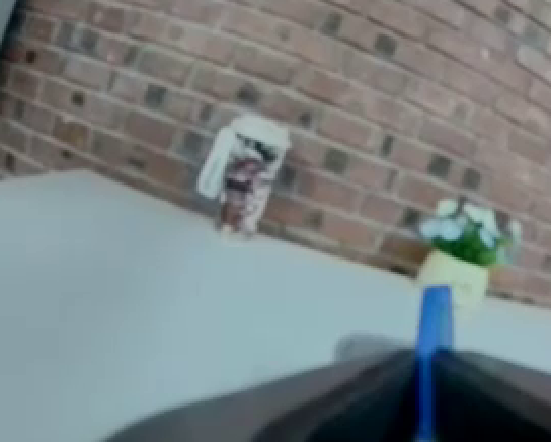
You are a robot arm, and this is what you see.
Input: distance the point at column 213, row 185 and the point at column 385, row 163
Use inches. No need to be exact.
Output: Roughly 12 in in a straight line.
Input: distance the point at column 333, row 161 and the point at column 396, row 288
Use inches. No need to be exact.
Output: Roughly 10 in in a straight line.
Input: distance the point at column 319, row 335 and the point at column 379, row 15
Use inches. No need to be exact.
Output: Roughly 21 in in a straight line.
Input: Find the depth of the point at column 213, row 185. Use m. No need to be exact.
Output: 0.49 m.
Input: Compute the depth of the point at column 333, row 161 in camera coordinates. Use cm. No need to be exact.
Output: The depth is 54 cm.
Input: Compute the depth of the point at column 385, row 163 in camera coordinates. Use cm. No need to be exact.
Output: It's about 52 cm away.
